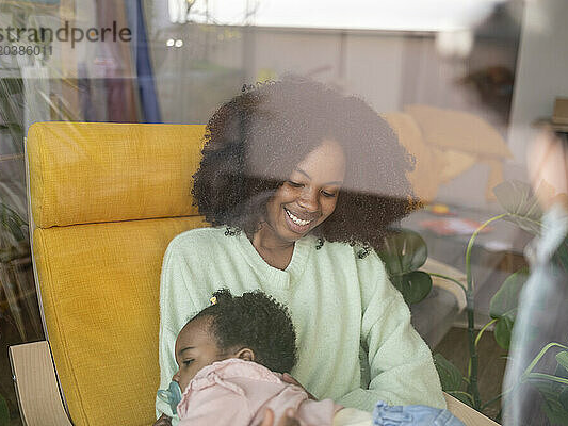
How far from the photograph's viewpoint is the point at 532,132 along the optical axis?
0.94 meters

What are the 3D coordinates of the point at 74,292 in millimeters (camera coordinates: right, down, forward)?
(-380, 144, 1089)

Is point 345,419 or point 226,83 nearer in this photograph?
point 345,419

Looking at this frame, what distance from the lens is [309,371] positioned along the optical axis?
900 mm

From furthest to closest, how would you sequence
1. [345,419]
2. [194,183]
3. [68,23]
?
1. [68,23]
2. [194,183]
3. [345,419]

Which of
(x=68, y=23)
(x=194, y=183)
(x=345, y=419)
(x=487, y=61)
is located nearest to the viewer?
(x=345, y=419)

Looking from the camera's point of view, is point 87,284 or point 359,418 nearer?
point 359,418

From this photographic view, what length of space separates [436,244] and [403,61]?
332mm

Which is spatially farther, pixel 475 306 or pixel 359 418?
pixel 475 306

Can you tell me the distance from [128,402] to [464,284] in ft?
2.10

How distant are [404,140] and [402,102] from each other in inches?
2.6

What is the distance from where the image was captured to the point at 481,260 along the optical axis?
41.1 inches

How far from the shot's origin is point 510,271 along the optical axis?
1.02m

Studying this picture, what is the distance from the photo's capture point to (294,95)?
3.44 ft

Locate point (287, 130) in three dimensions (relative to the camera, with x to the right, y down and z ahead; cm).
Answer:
(1, -14, 100)

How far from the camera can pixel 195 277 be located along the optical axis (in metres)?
0.99

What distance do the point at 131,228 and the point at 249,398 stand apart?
49cm

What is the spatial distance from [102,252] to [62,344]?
0.58 ft

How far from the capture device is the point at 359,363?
97 centimetres

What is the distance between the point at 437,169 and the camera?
1.03 m

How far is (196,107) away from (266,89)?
0.30 meters

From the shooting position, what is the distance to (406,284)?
41.9 inches

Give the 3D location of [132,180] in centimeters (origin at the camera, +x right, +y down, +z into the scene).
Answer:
(-28, -6, 113)
